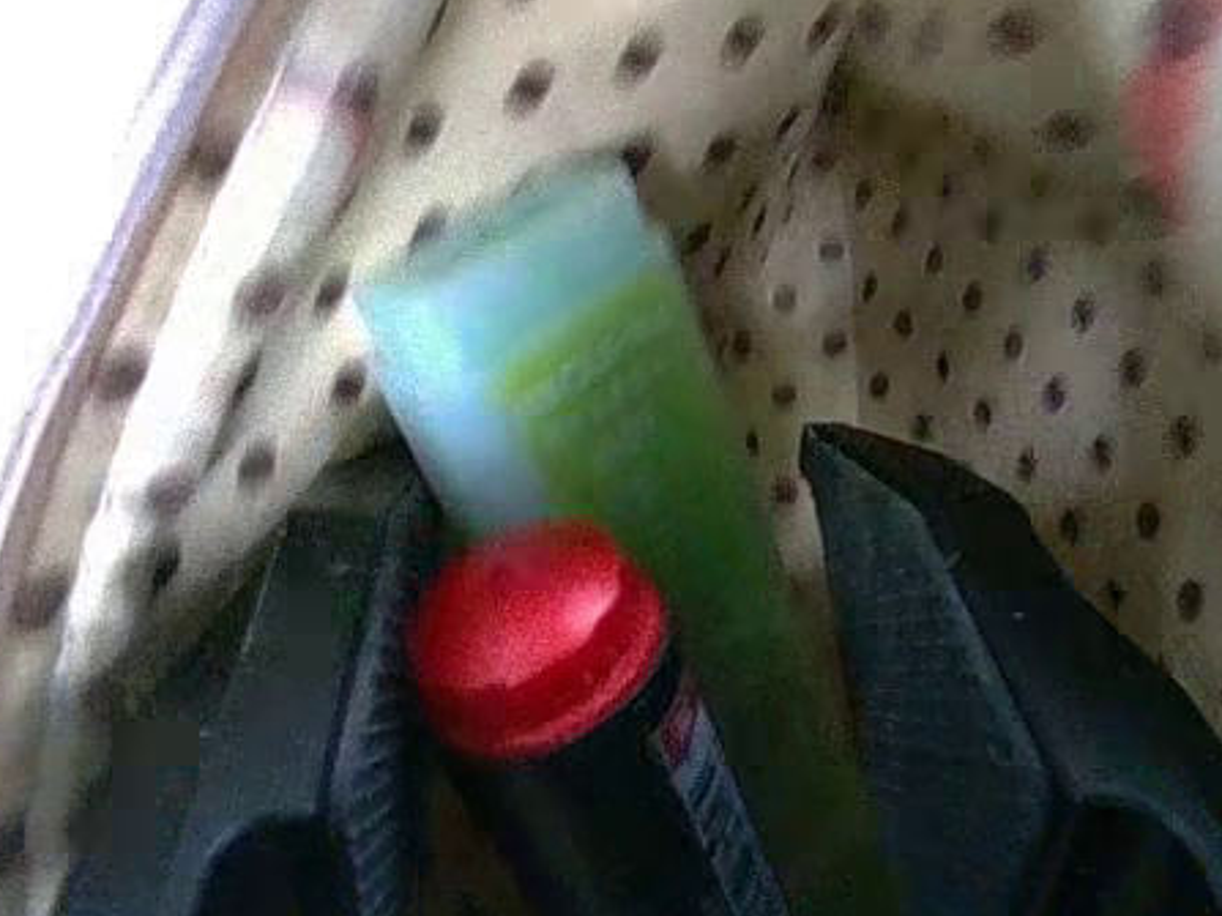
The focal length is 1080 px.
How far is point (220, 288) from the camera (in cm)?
7.8
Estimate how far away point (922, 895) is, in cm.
7.5
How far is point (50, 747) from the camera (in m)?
0.071
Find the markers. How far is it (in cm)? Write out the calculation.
Location: (594, 564)
Endpoints: (504, 848), (722, 754)
Apparent size = √((722 - 504)² + (848 - 754)²) = 237 px
Actual size ≈ 1.8 cm
Depth = focal length · actual size / apparent size = 1080 · 1.8 / 237 = 8.2 cm
